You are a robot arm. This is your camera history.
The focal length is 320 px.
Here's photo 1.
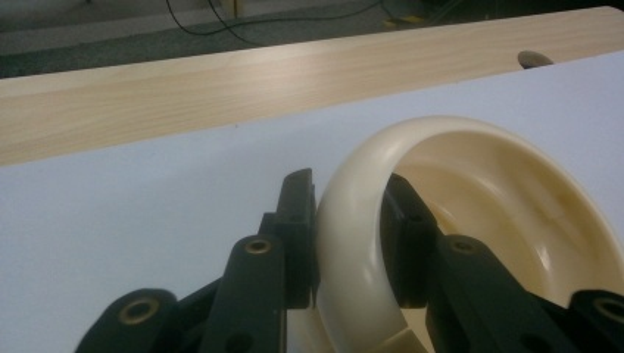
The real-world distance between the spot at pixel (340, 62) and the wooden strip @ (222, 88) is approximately 5 inches.
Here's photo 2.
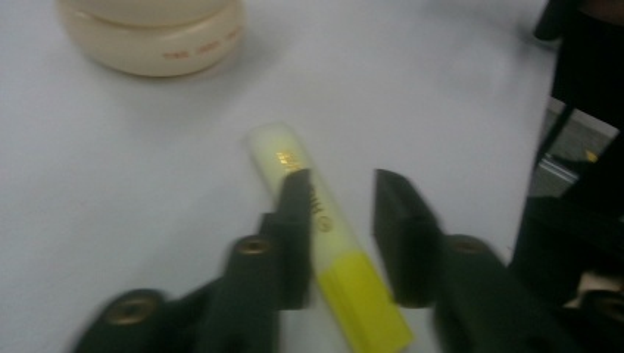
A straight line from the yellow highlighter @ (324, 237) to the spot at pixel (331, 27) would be 7 inches long.
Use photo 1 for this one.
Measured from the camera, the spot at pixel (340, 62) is 12 inches away.
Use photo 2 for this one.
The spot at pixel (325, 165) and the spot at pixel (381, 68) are 4 inches apart.
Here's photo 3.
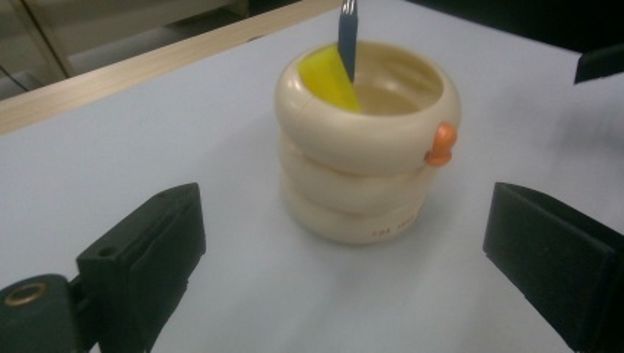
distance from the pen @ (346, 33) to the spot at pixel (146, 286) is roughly 7 inches
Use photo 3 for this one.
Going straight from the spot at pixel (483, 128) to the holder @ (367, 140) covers 8 inches.
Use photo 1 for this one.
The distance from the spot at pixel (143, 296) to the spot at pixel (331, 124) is 8 inches.
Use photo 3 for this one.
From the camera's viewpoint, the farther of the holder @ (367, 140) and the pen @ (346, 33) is the pen.
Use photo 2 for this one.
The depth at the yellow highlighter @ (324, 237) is 5 inches.
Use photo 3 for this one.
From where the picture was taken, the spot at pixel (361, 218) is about 7 inches away.
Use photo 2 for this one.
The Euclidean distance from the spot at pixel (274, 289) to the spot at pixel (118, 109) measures 6 inches.
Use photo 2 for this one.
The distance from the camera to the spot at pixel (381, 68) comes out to 9 inches.
